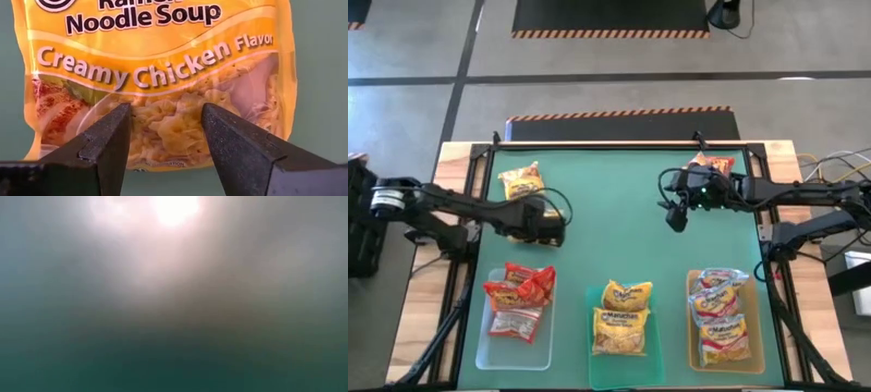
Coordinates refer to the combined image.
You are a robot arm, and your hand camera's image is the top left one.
| fingertip distance (the yellow Creamy Chicken Maruchan packet at (152, 48)) | 0.03 m. |
